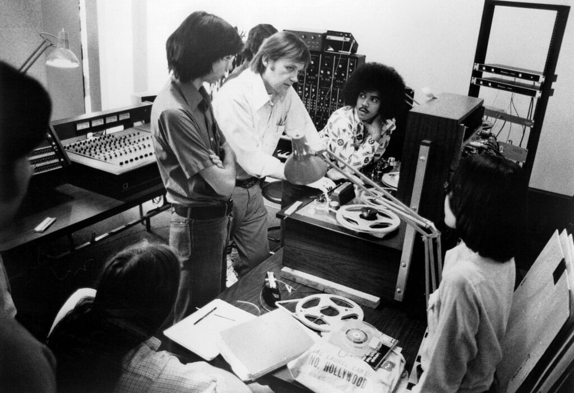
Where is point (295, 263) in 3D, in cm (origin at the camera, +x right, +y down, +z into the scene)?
(3, 24, 168)

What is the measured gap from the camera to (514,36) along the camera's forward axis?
130 inches

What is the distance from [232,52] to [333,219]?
2.29ft

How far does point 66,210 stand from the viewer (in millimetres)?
1843

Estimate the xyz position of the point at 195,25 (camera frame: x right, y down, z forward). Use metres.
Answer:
(-0.32, -0.59, 1.60)

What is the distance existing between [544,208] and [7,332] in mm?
3454

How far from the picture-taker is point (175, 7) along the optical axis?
77.2 inches

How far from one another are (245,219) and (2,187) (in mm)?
1527

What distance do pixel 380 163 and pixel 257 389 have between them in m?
2.01

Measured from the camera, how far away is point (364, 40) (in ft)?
12.2

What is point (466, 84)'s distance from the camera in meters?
3.49

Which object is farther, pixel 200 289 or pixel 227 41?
pixel 200 289

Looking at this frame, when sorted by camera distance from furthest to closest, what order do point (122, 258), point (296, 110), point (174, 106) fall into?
1. point (296, 110)
2. point (174, 106)
3. point (122, 258)

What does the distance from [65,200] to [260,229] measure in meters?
0.89

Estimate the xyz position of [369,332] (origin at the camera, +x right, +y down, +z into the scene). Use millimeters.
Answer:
(236, 391, 1325)

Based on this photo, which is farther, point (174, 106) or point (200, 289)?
point (200, 289)

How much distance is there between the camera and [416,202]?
139 cm

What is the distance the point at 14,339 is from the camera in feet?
2.38

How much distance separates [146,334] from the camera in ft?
3.29

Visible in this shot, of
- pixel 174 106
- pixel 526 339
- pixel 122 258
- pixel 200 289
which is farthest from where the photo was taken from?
pixel 200 289

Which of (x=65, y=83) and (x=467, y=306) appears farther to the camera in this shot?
(x=65, y=83)

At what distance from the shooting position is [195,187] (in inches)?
68.9

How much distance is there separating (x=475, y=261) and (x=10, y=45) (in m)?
1.10
